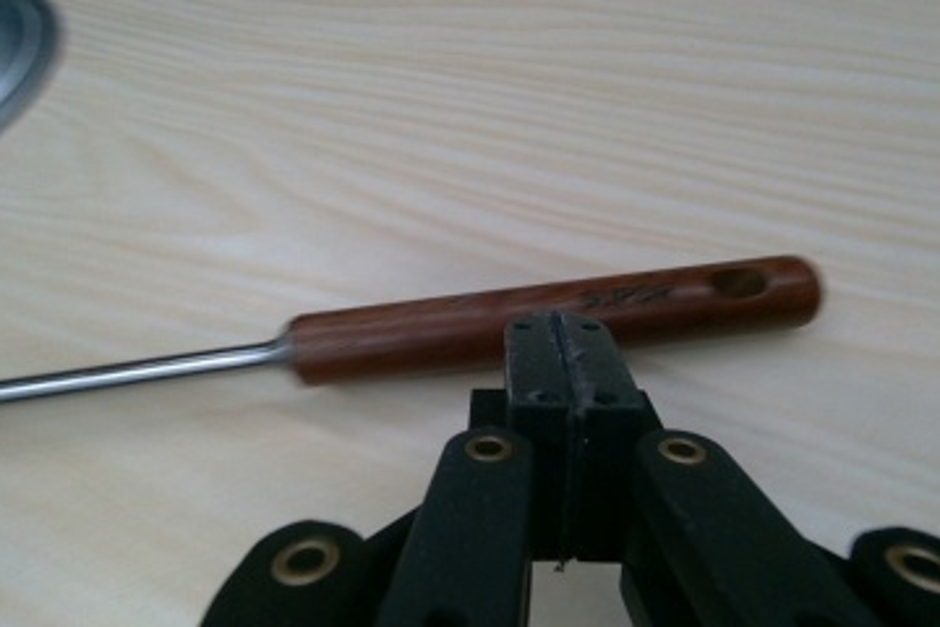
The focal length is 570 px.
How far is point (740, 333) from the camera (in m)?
0.14
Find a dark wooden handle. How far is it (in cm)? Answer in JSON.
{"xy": [755, 293], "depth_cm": 13.5}
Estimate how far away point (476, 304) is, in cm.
13.7
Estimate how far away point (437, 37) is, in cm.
21.6
